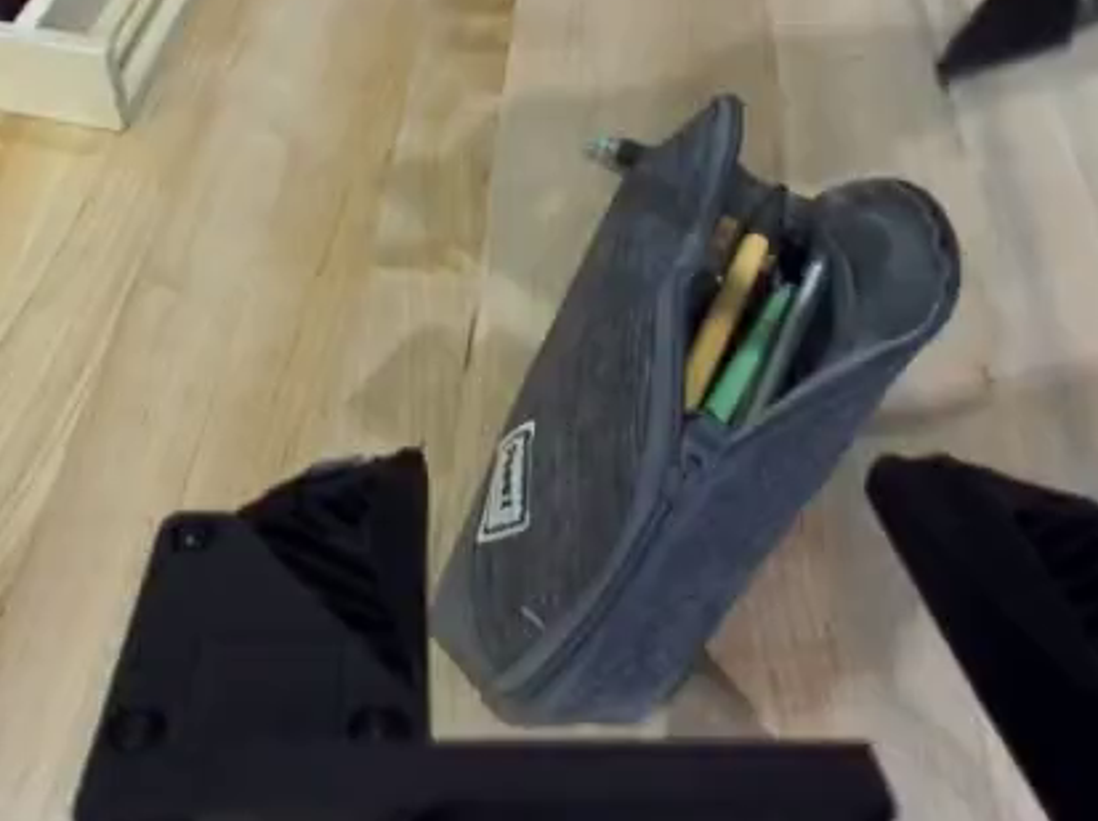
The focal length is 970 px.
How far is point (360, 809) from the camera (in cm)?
9.0
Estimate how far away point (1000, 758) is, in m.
0.308
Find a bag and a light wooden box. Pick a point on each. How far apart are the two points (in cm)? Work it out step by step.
Bag: pixel (642, 498), depth ≈ 25.0 cm
Light wooden box: pixel (57, 62), depth ≈ 40.8 cm
Gap across the image ≈ 27.0 cm
Depth gap = 40.8 − 25.0 = 15.8 cm
Total distance = √(gap across the image² + depth gap²) = √(27.0² + 15.8²) = 31.3 cm
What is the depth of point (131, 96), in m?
0.436
